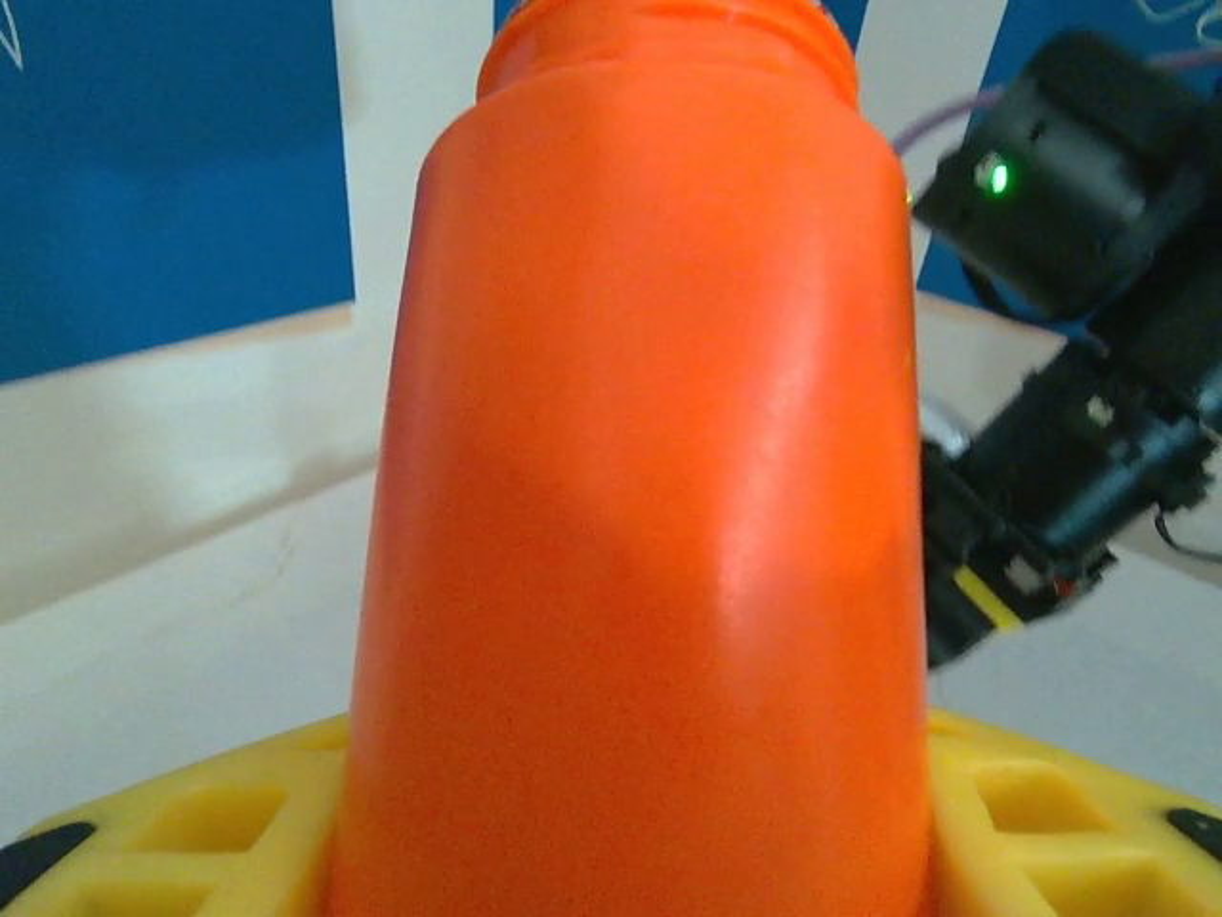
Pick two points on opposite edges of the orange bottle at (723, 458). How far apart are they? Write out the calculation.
Physical size ≈ 4.7 cm
Edges: (382, 458), (917, 458)
Size in pixels = 917 - 382 = 535 px
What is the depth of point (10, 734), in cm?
35.6
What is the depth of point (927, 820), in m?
0.06
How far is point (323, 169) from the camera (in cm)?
46.5
